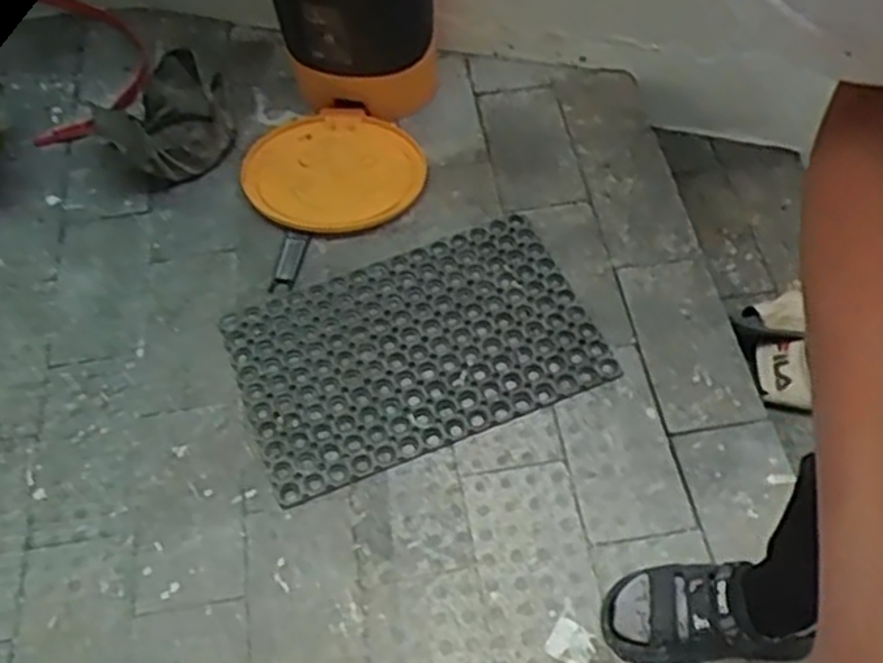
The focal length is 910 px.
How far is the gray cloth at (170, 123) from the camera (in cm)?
165.9
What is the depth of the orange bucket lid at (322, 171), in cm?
162.4
